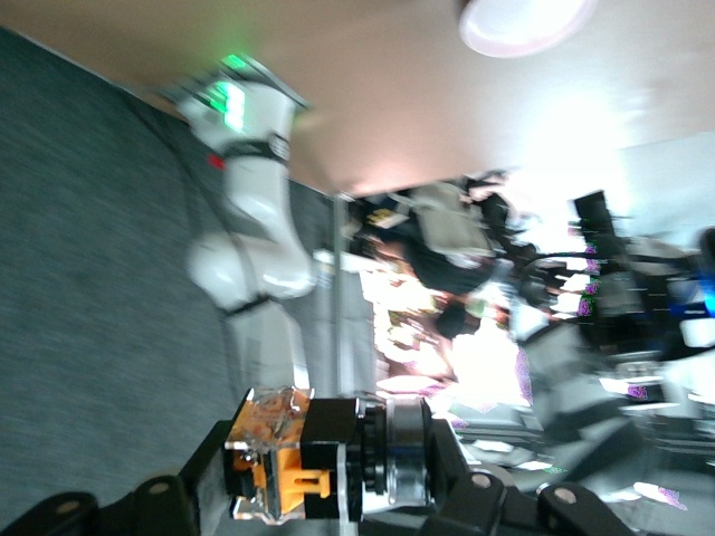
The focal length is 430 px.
Q: At what distance from the camera does the point at (x=103, y=171) appear?
A: 82.1 cm
Q: What's the range from the camera to the orange switch at (x=294, y=453)?
A: 12.9 cm
Q: Tell me if the point at (x=19, y=165) is farther away than the point at (x=615, y=98).
A: No
Q: Verify: the point at (x=142, y=509) has smaller depth from the camera than the pink plate at (x=525, y=20).
A: Yes
